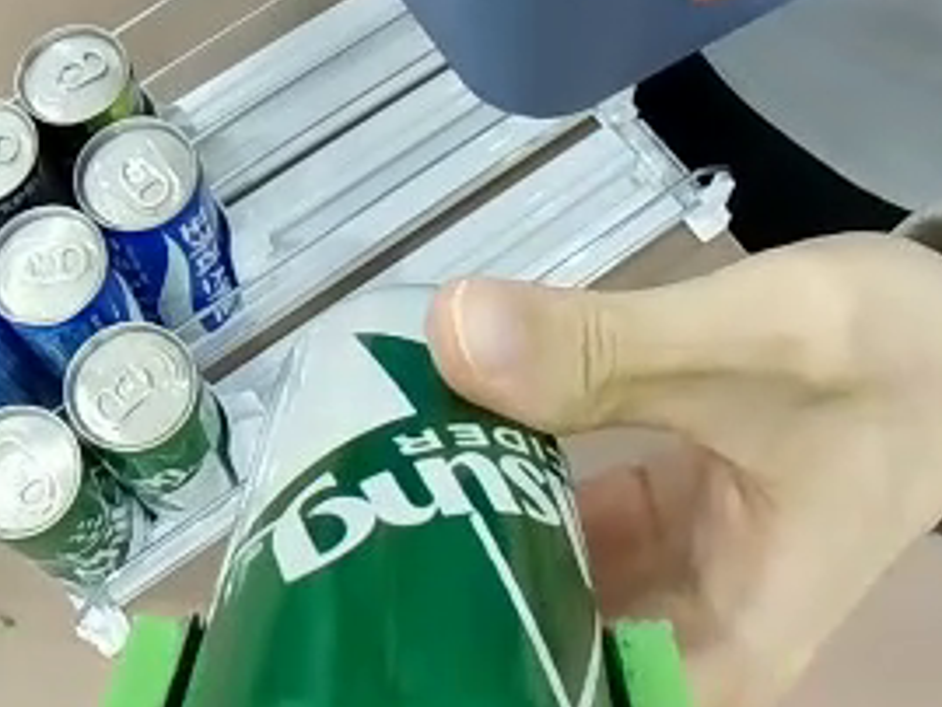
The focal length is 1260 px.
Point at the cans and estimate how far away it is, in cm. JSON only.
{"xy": [47, 313], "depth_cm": 48.3}
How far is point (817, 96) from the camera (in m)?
0.61
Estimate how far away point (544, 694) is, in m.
0.11
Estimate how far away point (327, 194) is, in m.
0.65
